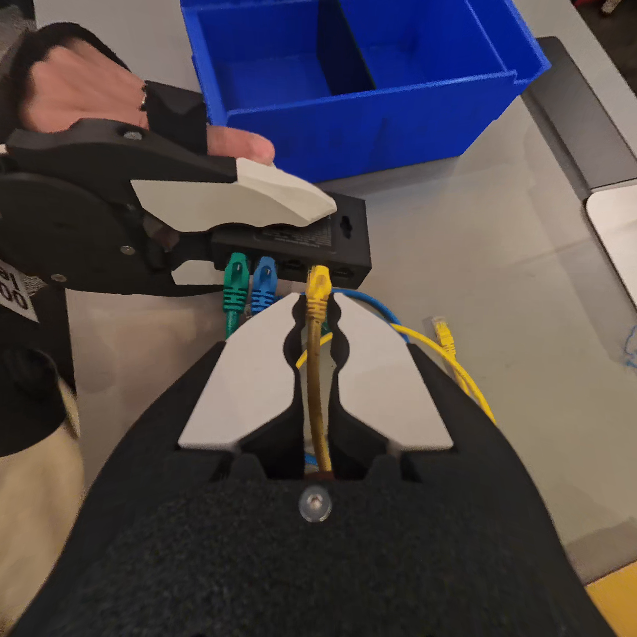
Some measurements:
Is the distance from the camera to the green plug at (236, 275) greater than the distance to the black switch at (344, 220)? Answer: no
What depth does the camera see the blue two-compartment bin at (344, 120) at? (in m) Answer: about 0.224 metres
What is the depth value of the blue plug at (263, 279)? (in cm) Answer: about 13.5 centimetres
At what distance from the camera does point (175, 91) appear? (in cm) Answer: about 10.4 centimetres
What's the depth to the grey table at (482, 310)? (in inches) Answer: about 11.2 inches
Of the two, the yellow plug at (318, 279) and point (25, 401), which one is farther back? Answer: the yellow plug at (318, 279)
